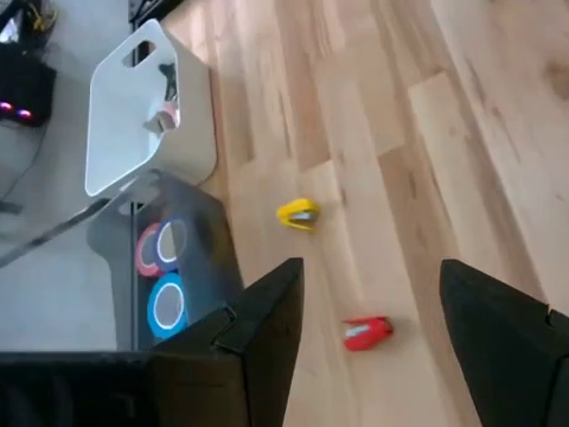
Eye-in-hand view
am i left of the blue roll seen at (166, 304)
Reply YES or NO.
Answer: NO
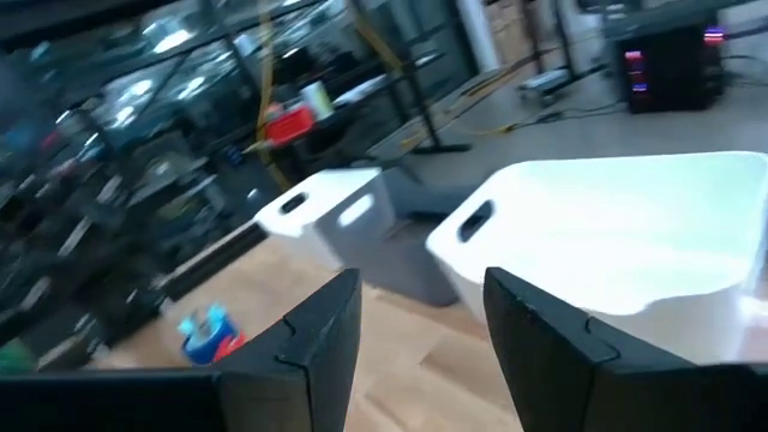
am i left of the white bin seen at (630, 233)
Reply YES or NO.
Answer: YES
